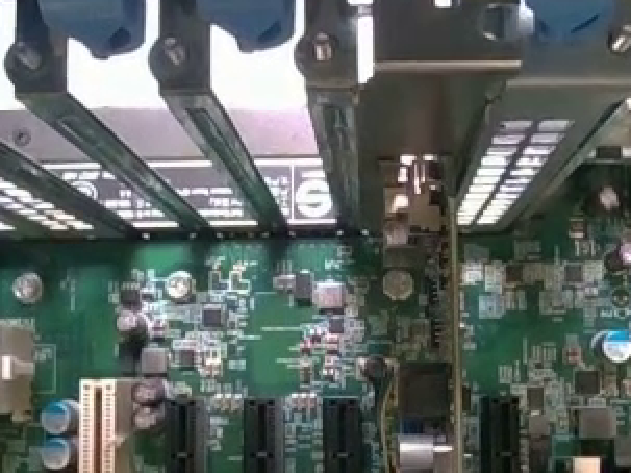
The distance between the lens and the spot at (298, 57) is 11.5cm.
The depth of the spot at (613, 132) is 19.0cm.
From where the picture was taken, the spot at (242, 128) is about 14.6cm away.
